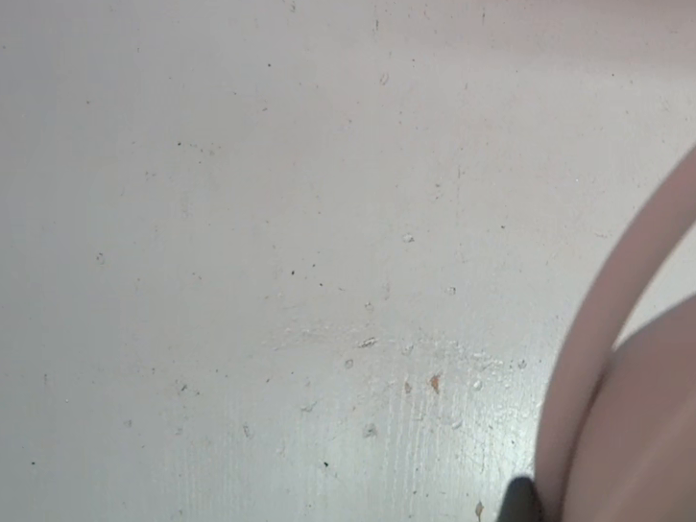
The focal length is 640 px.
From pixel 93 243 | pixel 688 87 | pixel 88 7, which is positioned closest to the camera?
pixel 688 87

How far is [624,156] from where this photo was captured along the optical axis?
10.31 inches

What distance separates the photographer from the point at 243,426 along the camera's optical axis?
0.327m

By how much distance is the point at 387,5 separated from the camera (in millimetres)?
265

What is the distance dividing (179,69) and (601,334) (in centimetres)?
24.2

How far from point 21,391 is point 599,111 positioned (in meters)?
0.270

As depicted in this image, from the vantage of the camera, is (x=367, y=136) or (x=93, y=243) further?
(x=93, y=243)

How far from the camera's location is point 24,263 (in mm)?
323

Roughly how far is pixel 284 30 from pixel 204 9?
3.2 cm

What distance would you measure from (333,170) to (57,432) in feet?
0.521

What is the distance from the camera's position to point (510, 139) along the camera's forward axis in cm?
27.0

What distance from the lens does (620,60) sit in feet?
0.824

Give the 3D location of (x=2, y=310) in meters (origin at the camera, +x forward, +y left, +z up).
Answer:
(0.330, 0.134, -0.015)

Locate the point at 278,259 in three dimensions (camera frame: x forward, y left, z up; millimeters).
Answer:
(303, 26, 2)

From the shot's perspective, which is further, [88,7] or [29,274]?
[29,274]

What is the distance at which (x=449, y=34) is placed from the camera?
26.3 centimetres

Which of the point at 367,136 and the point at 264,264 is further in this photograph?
the point at 264,264

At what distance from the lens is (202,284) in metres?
0.312

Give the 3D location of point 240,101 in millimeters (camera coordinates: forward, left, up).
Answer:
(288, 42, 64)

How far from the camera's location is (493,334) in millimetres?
294

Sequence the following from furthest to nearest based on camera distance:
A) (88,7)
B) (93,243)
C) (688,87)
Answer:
(93,243)
(88,7)
(688,87)

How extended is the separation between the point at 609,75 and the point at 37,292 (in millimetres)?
255

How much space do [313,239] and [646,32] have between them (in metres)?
0.167
